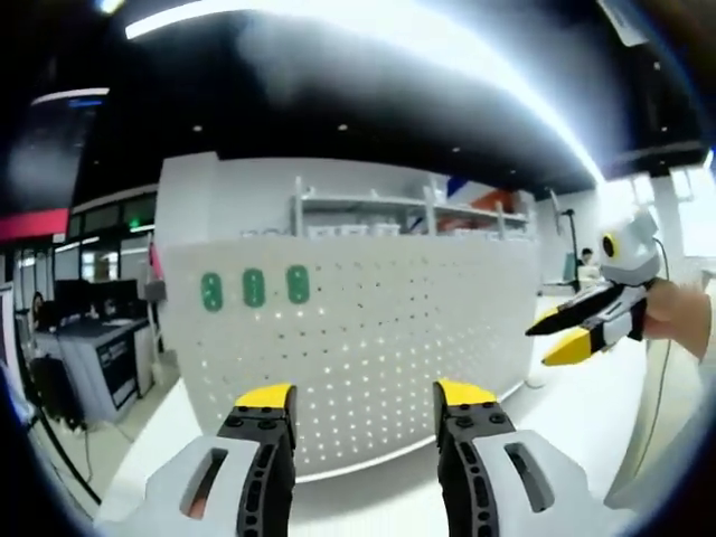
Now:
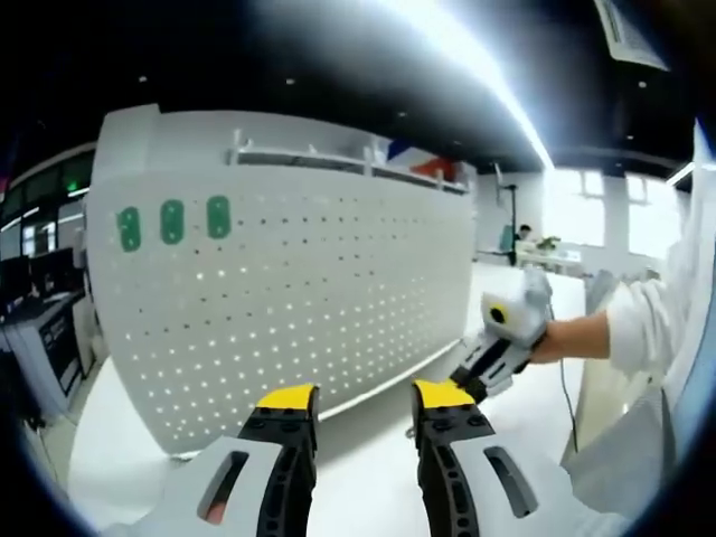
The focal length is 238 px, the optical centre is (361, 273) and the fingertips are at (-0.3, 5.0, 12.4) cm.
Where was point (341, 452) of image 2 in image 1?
[401, 492]
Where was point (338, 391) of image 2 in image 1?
[403, 425]
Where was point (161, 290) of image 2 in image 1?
[242, 345]
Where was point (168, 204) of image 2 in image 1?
[249, 272]
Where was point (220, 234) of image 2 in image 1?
[300, 300]
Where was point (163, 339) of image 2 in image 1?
[240, 386]
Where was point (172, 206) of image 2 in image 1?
[254, 274]
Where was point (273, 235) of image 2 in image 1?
[348, 299]
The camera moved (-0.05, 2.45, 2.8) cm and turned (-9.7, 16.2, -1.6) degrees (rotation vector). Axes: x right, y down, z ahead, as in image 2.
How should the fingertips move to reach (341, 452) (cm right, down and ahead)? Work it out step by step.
Match in image 1: (401, 492)
Lens distortion: too large to triangulate
Depth by eye ≈ 26.5 cm
Right of the camera ≈ -2.8 cm
Down from the camera ≈ 25.3 cm
From the fingertips = (right, down, depth) - fingertips = (-2.8, 25.3, 26.5) - (-0.3, 5.0, 12.4) = (-2.5, 20.3, 14.1) cm
Between the fingers? no
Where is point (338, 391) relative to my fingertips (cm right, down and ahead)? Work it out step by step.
Match in image 1: (403, 425)
Lens distortion: too large to triangulate
Depth by eye ≈ 35.1 cm
Right of the camera ≈ -3.7 cm
Down from the camera ≈ 19.1 cm
From the fingertips = (right, down, depth) - fingertips = (-3.7, 19.1, 35.1) - (-0.3, 5.0, 12.4) = (-3.4, 14.1, 22.7) cm
Between the fingers? no
